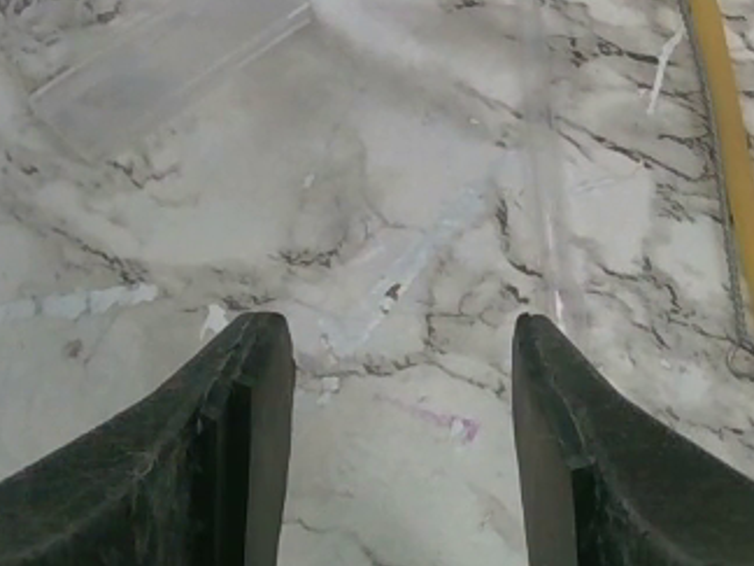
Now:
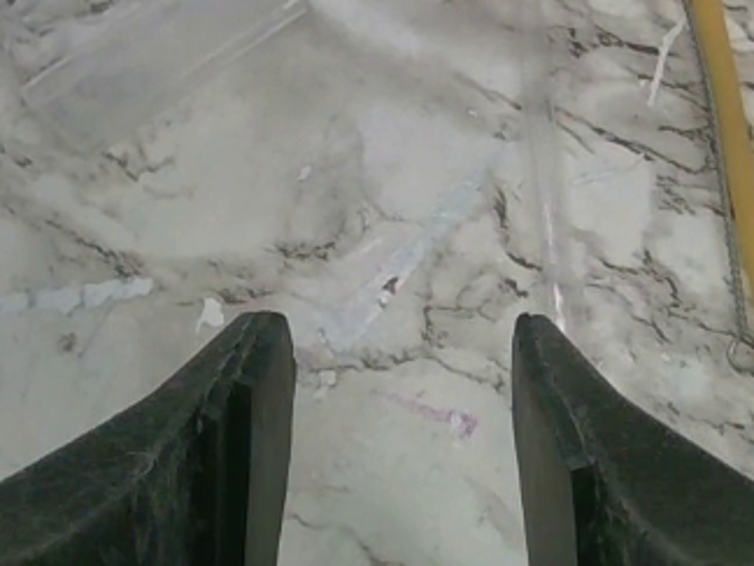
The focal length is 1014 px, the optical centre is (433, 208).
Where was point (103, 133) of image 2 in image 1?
[109, 142]
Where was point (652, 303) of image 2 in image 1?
[652, 310]
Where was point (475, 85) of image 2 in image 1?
[477, 93]
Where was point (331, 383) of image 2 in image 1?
[334, 388]
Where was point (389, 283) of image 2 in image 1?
[392, 289]
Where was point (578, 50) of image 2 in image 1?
[578, 59]
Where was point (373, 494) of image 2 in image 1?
[375, 499]
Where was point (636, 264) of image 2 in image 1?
[636, 271]
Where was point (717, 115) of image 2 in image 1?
[716, 124]
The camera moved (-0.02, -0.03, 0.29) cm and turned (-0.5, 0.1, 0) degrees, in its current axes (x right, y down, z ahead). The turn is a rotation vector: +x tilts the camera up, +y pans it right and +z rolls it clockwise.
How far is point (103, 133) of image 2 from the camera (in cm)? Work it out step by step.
Match in image 1: (109, 142)
Lens distortion: small
Corrected for the turn = (109, 142) rotated by (0.5, -0.1, 0) degrees = (107, 133)
Shift in x = 107 − 103 = 4 px, too small to triangulate
Depth ≈ 27.8 cm
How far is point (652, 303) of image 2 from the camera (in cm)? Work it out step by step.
Match in image 1: (652, 310)
Lens distortion: small
Corrected for the turn = (652, 310) rotated by (0.5, -0.1, 0) degrees = (650, 301)
Shift in x = 650 − 652 = -2 px, too small to triangulate
Depth ≈ 24.5 cm
